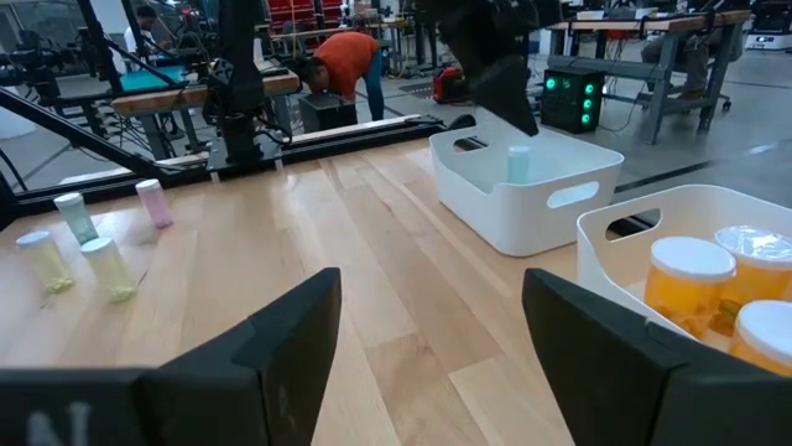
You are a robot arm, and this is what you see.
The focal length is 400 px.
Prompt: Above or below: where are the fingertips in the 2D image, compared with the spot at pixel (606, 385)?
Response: above

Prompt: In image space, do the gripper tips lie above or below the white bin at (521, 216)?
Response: below

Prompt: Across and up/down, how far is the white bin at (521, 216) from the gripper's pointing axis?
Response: 10.6 cm to the right and 6.7 cm down

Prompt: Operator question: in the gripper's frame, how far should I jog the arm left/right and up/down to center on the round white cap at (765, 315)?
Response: 19.1 cm to the right and 6.7 cm down

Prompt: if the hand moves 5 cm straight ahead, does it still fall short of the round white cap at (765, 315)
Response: yes

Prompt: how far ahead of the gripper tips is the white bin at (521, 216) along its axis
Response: 25.4 cm

